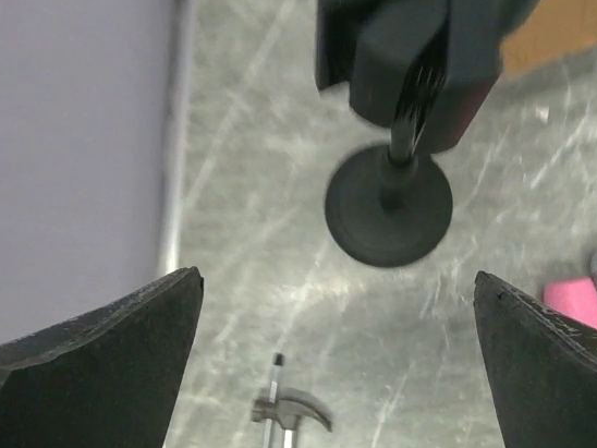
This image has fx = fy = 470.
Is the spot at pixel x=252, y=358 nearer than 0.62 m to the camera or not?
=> Yes
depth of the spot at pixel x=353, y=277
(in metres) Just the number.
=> 0.401
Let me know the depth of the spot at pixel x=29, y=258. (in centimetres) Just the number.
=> 29.1
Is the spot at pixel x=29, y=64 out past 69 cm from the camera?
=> No
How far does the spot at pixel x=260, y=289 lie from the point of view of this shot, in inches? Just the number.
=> 16.2
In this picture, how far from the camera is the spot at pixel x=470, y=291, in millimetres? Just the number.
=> 385
